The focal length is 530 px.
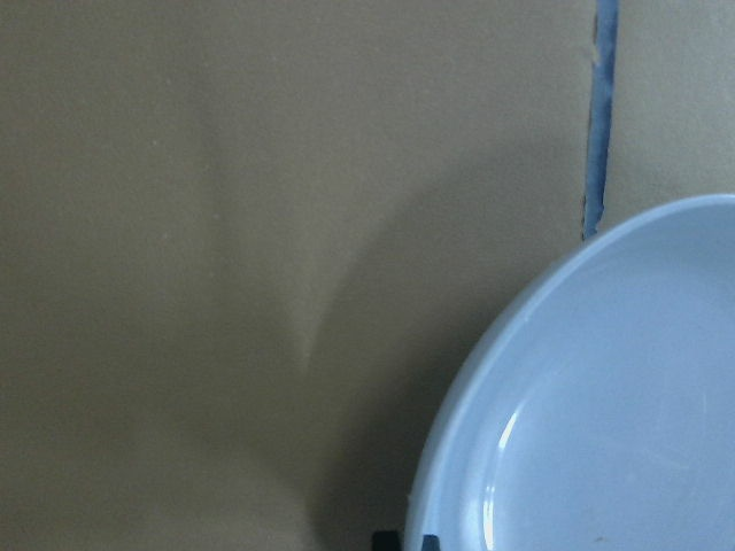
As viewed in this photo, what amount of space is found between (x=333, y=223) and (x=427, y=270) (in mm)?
34

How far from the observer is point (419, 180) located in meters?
0.163

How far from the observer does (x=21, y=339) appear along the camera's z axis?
128mm

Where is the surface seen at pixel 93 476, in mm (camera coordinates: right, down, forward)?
(-71, 51, 138)

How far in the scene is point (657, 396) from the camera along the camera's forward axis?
0.628 ft

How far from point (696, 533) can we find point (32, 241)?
237mm

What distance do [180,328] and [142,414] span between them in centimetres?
2.5

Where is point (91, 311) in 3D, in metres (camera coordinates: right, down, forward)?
(-0.069, 0.008, 0.133)

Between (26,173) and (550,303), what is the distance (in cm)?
15.0

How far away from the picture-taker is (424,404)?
173 mm

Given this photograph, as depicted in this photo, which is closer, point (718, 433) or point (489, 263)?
point (489, 263)

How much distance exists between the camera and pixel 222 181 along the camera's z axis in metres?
0.141

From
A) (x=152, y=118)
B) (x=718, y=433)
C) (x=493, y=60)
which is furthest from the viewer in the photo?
(x=718, y=433)

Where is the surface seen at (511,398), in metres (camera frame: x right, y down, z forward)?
(0.047, 0.039, 0.174)

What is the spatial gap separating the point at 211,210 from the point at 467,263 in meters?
0.081

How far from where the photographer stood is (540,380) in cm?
17.7

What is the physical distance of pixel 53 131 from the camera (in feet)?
0.410

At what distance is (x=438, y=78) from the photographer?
16.1cm

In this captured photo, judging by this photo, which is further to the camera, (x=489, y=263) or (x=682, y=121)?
(x=682, y=121)

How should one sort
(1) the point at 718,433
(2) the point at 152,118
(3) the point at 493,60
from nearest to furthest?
(2) the point at 152,118, (3) the point at 493,60, (1) the point at 718,433

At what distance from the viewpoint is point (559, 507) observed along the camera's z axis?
0.593ft

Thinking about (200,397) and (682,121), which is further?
(682,121)

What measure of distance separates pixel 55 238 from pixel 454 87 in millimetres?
118
